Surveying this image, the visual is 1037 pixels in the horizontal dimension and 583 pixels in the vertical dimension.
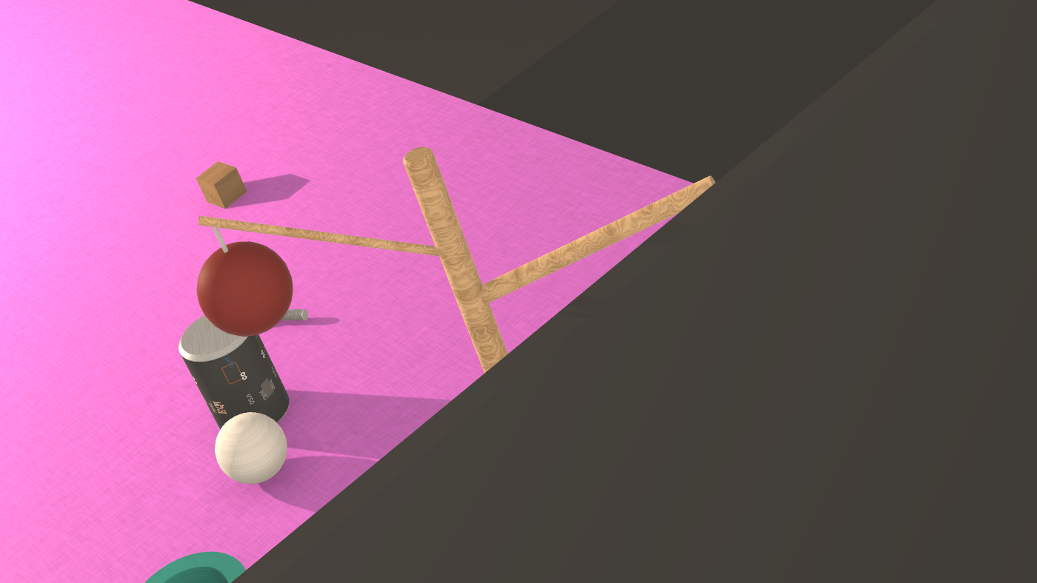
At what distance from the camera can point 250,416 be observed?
155.9 cm

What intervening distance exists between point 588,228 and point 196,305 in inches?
17.41

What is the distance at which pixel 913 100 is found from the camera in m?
1.164

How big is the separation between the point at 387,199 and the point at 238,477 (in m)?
0.461

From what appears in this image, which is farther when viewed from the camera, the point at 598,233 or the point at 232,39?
the point at 232,39

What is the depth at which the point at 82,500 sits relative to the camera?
1636 mm

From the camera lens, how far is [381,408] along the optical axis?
162.0 cm

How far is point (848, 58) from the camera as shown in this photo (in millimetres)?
3252

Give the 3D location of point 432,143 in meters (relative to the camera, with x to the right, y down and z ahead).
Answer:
(-0.101, -0.173, 1.973)

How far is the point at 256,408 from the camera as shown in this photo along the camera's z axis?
5.308 ft

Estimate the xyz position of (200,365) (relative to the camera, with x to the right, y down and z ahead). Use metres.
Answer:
(-0.298, 0.069, 1.580)

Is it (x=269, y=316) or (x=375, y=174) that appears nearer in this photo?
(x=269, y=316)

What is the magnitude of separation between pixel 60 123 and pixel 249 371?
833 millimetres

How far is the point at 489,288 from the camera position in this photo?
117.8cm

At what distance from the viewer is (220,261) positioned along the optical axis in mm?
1157

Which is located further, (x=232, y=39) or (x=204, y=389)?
(x=232, y=39)

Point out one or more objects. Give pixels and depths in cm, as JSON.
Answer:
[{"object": "ball", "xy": [244, 288], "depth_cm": 114.9}]

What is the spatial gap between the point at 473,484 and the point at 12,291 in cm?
114.1
